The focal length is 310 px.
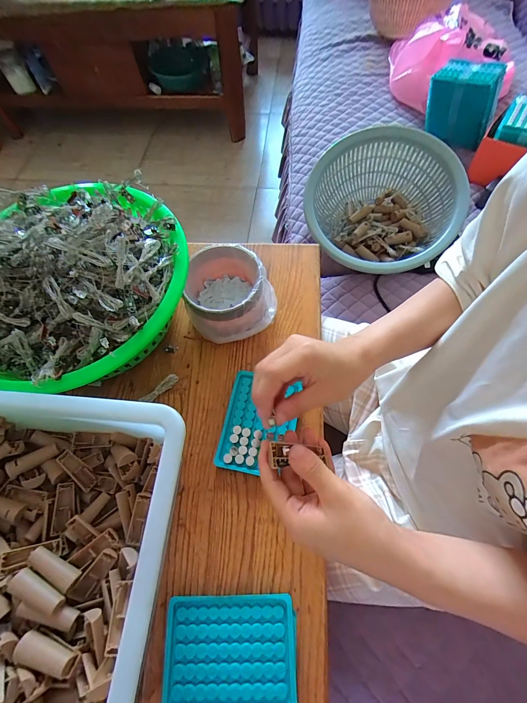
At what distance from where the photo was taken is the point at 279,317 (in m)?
0.495

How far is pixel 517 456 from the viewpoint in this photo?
22.1cm

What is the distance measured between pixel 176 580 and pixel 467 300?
45.3cm

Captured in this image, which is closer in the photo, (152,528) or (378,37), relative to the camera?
(152,528)

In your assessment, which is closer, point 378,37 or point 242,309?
point 242,309

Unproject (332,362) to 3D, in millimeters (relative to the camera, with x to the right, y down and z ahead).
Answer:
(59, 9, 263)

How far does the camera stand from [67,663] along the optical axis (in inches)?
9.78

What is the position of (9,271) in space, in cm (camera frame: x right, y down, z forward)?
(-30.7, -9.6, 37.3)

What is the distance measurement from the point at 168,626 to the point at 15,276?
437mm

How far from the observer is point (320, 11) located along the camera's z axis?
106.7cm

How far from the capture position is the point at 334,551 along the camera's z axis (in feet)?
0.717

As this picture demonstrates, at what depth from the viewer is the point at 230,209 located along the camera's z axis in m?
1.353

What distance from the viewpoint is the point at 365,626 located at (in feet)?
1.321

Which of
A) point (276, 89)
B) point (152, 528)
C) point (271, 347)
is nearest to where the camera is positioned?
point (152, 528)

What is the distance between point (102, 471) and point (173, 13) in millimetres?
1491

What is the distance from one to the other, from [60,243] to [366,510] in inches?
15.96

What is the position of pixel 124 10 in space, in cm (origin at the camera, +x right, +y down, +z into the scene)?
(-49.3, -120.9, 109.2)

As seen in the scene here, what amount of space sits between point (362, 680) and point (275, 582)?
0.571 ft

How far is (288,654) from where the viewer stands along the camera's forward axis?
31.5cm

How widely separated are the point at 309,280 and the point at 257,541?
1.267ft

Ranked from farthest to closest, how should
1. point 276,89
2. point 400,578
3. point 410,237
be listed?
point 276,89
point 410,237
point 400,578

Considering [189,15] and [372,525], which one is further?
[189,15]

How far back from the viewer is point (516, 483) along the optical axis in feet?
0.709
